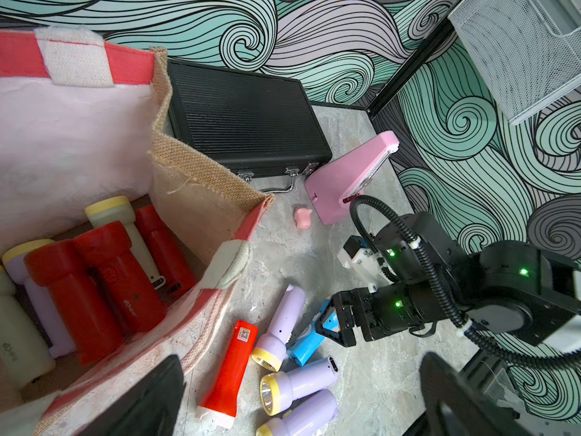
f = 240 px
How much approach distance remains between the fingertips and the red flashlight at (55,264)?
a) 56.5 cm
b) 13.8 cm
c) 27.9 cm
b
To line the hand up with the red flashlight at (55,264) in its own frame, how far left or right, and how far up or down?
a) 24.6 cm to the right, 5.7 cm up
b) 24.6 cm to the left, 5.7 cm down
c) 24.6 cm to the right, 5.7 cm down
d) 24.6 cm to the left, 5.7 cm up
b
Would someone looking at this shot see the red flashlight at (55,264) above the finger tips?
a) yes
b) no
a
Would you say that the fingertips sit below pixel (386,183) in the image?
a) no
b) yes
b
